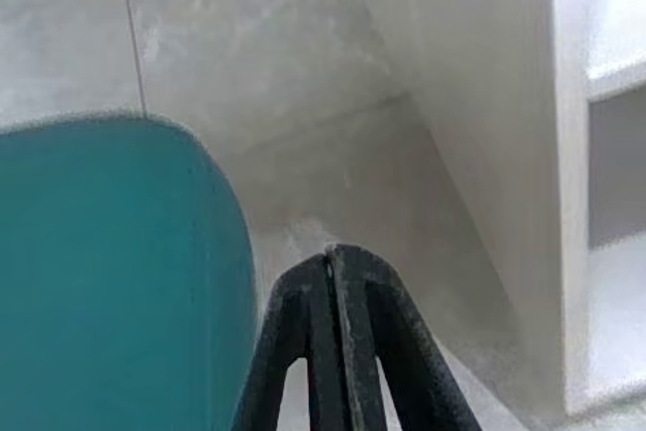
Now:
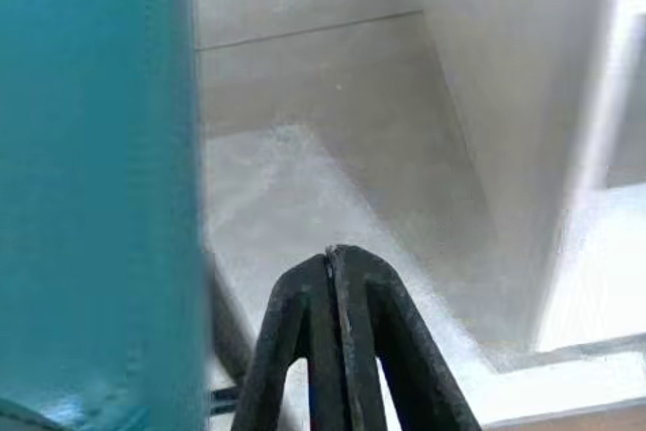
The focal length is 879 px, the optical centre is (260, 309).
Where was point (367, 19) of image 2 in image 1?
[362, 109]
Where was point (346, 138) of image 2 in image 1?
[357, 226]
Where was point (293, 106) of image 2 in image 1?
[303, 204]
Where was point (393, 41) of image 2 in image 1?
[390, 126]
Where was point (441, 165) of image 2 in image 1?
[452, 239]
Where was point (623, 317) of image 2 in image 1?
out of view
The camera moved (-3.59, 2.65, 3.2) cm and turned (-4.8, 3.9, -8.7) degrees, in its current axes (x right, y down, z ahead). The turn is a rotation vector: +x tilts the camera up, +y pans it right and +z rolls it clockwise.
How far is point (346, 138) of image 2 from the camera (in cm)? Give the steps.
Match in image 1: (357, 226)
Lens distortion: small
Without the rotation = (357, 226) rotated by (4.8, -3.9, 8.7) degrees = (315, 163)
Parallax in x = 315 - 346 = -31 px
Pixels from centre = 315 - 260 = 55 px
Depth = (focal length * move right - pixels from centre * move ahead) / parallax = (879 * (-3.59) - 55 * 3.2) / (-31) = (-3155.61 - 176) / (-31) = -3331.61 / (-31) = 107.5 cm
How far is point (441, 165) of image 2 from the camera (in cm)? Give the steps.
Match in image 1: (452, 239)
Lens distortion: small
Without the rotation = (452, 239) rotated by (4.8, -3.9, 8.7) degrees = (406, 191)
Parallax in x = 406 - 441 = -35 px
Pixels from centre = 406 - 260 = 146 px
Depth = (focal length * move right - pixels from centre * move ahead) / parallax = (879 * (-3.59) - 146 * 3.2) / (-35) = (-3155.61 - 467.2) / (-35) = -3622.81 / (-35) = 103.5 cm
